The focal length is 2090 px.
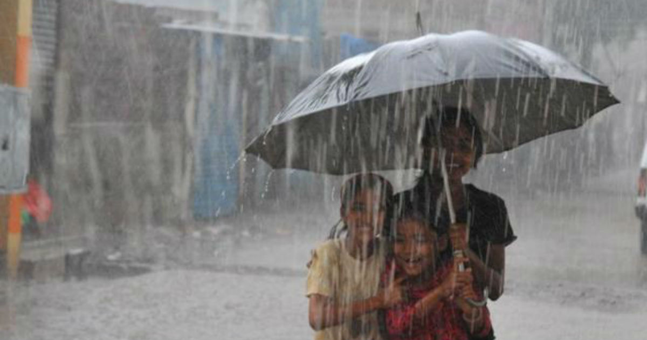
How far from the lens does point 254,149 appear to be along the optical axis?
8156 millimetres

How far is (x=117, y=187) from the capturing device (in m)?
29.2

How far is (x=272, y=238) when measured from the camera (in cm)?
2833

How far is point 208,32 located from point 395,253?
25.3 metres

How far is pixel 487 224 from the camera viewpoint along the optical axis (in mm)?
7453

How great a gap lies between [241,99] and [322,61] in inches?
288

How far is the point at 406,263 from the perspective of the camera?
700 centimetres

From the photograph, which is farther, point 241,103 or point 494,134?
point 241,103

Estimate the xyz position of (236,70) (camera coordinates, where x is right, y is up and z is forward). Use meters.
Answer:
(-1.41, 1.60, 33.78)

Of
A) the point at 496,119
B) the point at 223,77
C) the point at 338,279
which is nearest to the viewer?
the point at 338,279

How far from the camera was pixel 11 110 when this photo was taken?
2031cm

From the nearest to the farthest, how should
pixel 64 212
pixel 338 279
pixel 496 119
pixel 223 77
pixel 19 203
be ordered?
pixel 338 279, pixel 496 119, pixel 19 203, pixel 64 212, pixel 223 77

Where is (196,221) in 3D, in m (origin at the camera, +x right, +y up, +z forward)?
(-1.89, -0.76, 31.16)

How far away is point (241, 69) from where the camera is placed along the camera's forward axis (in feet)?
112

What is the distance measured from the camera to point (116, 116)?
96.8ft

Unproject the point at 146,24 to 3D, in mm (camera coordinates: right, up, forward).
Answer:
(-2594, 2128, 30641)

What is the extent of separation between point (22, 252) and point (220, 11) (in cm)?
1622

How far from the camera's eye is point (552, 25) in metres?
57.6

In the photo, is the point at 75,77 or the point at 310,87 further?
the point at 75,77

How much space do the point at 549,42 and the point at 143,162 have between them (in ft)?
90.9

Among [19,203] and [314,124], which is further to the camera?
[19,203]

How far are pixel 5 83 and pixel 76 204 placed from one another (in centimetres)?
703

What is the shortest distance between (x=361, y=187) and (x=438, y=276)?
1.35ft
